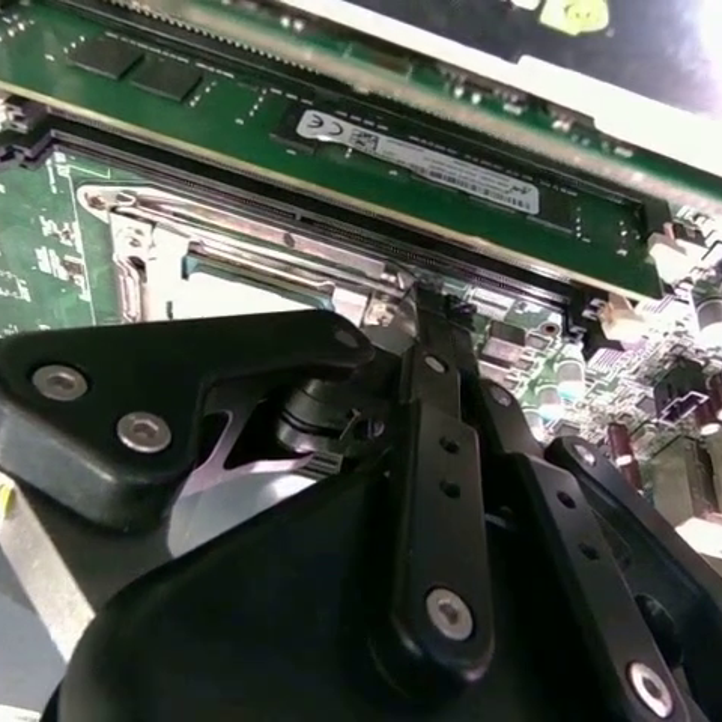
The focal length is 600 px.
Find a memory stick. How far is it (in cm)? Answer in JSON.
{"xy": [464, 167], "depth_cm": 11.5}
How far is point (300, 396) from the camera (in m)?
0.107
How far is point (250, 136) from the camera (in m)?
0.105
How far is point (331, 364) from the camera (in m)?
0.107
